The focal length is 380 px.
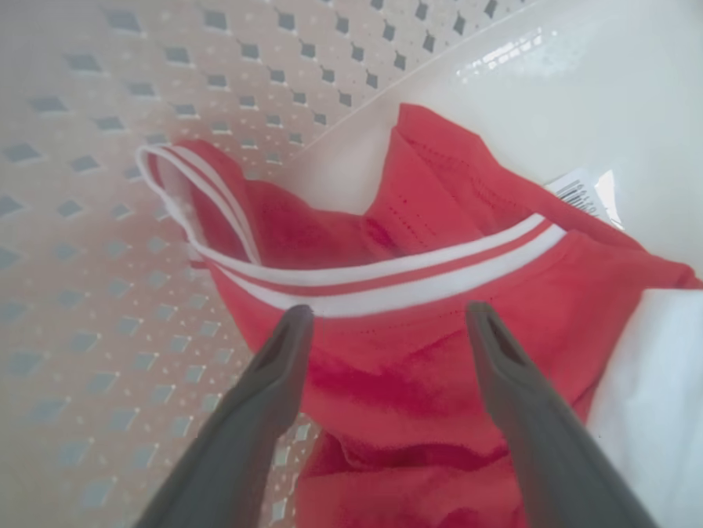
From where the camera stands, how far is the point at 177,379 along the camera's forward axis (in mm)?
179

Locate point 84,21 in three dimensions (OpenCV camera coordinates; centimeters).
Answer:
(-6.9, -6.2, 10.6)

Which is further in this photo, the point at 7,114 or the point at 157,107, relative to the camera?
the point at 157,107

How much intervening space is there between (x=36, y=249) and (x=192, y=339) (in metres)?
0.073

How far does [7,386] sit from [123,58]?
0.107m

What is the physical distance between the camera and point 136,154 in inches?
6.46

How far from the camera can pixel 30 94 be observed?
0.379 feet

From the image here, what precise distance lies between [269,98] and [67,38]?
0.273 feet

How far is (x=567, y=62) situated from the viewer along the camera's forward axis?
0.564ft

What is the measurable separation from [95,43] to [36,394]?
0.110 meters

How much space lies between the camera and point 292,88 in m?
0.182

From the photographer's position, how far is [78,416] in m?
0.140

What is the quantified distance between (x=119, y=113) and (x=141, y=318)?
0.085 m

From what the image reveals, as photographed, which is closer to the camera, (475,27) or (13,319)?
(13,319)

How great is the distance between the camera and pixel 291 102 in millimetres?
189

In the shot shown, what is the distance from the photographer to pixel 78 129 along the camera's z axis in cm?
13.7

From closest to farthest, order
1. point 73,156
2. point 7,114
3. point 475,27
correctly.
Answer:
point 7,114, point 73,156, point 475,27

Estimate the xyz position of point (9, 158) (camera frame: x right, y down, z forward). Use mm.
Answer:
(-104, -32, 127)

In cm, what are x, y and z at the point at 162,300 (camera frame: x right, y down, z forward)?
(-8.7, 1.7, 19.0)

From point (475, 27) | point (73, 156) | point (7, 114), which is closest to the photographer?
point (7, 114)

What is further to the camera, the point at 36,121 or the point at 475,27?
the point at 475,27

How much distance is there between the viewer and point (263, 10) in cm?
13.6

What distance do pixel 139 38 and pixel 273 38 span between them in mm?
48
